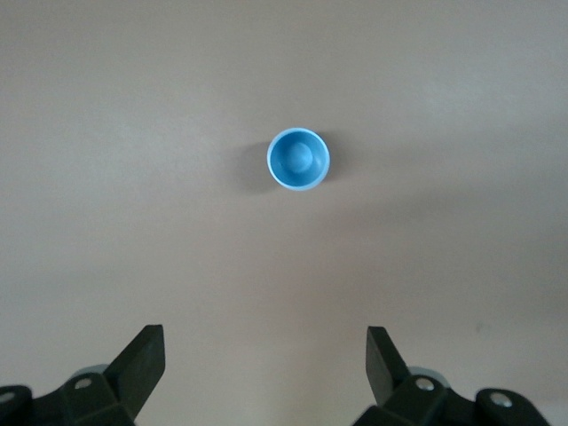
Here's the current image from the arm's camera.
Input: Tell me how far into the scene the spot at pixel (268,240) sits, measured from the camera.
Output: Around 56.7cm.
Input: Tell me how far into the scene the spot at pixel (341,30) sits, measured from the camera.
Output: Around 50.9cm.
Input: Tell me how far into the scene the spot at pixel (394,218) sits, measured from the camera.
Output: Around 56.4cm.
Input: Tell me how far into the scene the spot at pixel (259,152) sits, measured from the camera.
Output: Around 54.0cm.
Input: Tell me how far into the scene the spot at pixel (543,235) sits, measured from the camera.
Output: Around 57.4cm.
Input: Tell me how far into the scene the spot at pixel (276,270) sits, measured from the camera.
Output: Around 57.6cm.
